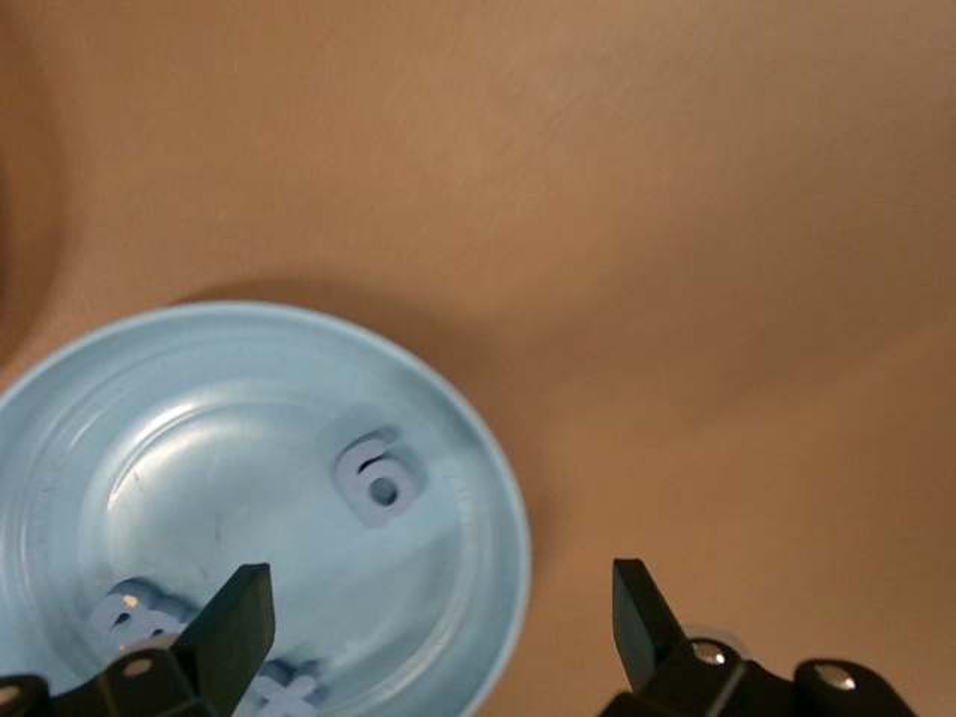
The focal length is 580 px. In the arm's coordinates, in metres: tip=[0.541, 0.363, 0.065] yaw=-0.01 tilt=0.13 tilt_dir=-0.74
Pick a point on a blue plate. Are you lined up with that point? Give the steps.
Blue plate: at (501, 507)
Where the gripper would land: (436, 484)
Offset right in the image ≈ 0.023 m
Offset up in the image ≈ -0.004 m
Image right, in the arm's axes = (cos(yaw), sin(yaw)) = (cos(-0.01), sin(-0.01)) = (1.000, -0.010)
Image up, in the arm's axes = (-sin(yaw), cos(yaw)) = (0.010, 1.000)
Move = offset right × image right + offset up × image up = 0.023 × (1.000, -0.010) + (-0.004) × (0.010, 1.000) = (0.023, -0.004) m
New position = tip + move = (0.541, 0.363) + (0.023, -0.004) = (0.564, 0.359) m
Length of the move = √(0.023² + (-0.004)²) = 0.023 m
Lined up (within 0.02 m)? 0.023 ≥ 0.02, so no
